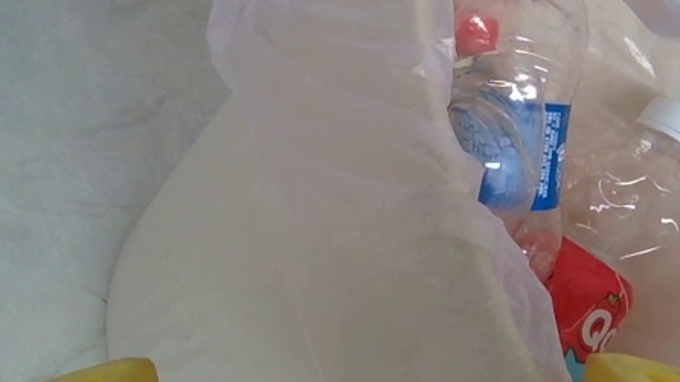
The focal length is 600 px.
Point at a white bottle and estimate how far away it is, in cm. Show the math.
Location: (621, 207)
Endpoints: (601, 153), (679, 207)
Span in the image = √((679 − 601)² + (207 − 153)²) = 95 px
True span ≈ 4.5 cm
Distance from the camera = focal length × true span / span in the image = 600 × 4.5 / 95 = 28.4 cm
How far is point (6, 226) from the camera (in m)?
0.318
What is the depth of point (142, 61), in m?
0.398
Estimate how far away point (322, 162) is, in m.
0.108
